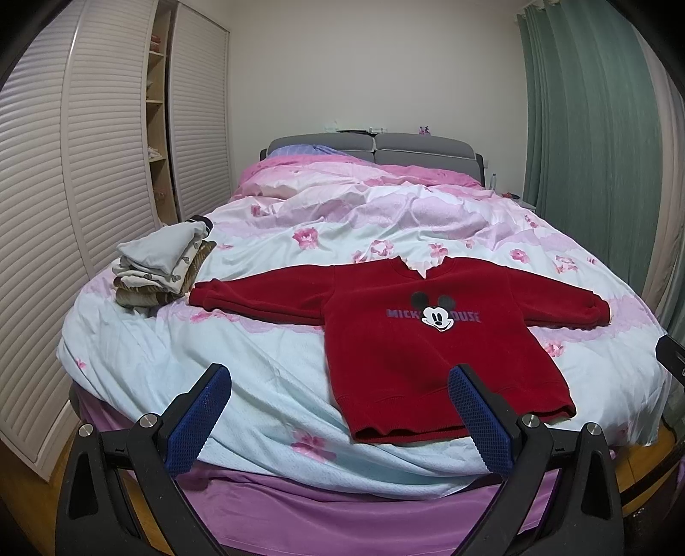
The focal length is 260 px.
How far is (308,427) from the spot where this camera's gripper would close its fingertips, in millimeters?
157

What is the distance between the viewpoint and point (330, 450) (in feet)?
0.769

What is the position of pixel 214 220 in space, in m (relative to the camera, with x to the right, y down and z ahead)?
(-0.444, -0.250, 0.842)

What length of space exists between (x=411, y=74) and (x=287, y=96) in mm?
1165

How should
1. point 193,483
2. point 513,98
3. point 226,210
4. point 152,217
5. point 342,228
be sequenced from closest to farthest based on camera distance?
1. point 193,483
2. point 342,228
3. point 226,210
4. point 152,217
5. point 513,98

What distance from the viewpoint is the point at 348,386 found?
0.284m

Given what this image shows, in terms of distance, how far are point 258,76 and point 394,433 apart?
282.6 cm

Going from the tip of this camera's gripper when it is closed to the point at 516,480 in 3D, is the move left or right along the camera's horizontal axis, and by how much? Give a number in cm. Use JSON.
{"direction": "right", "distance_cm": 4.6}

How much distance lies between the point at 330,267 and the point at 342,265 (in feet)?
0.079

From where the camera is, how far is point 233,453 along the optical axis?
231 millimetres

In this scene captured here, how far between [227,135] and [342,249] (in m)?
2.333

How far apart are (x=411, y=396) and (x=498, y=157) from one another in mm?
2639

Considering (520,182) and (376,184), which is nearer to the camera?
(376,184)

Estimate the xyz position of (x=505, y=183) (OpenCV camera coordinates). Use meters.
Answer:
(1.660, -1.077, 2.087)

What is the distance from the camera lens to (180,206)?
1.598 meters

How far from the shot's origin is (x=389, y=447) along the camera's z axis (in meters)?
0.225

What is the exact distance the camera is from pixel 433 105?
1850 millimetres

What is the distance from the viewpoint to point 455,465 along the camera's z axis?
0.203 metres

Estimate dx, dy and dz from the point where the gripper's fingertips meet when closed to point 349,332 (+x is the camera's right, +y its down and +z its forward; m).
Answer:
(0.015, 0.026, 0.250)

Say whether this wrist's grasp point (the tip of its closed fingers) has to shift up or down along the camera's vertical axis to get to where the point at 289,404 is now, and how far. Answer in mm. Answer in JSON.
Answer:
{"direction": "down", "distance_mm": 88}

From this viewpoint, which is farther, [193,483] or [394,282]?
[394,282]

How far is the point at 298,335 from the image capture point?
0.387 meters

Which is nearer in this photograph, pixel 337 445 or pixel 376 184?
pixel 337 445

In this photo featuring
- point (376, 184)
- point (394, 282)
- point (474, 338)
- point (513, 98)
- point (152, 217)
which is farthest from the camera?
point (513, 98)

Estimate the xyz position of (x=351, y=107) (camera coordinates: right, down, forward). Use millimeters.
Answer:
(110, -1661, 1957)

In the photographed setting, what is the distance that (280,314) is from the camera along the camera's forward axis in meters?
0.437

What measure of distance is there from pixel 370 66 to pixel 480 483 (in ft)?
8.943
